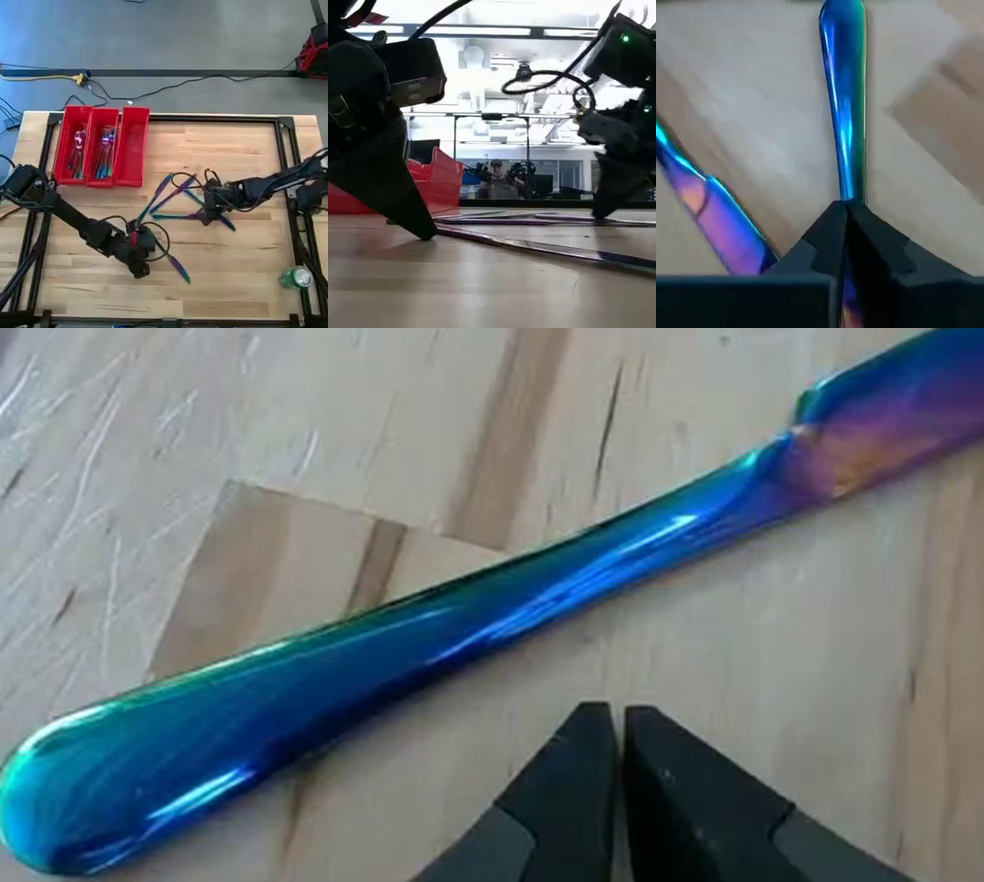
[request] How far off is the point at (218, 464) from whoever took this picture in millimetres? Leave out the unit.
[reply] 128
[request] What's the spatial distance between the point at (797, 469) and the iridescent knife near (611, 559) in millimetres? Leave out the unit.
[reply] 33
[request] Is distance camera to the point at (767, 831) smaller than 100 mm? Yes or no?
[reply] yes
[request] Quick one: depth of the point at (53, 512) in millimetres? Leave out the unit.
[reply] 125
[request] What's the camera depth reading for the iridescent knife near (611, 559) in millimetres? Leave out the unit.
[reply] 116
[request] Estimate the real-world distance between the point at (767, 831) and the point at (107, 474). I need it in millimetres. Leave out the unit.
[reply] 110
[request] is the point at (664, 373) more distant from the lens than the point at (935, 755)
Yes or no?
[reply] yes
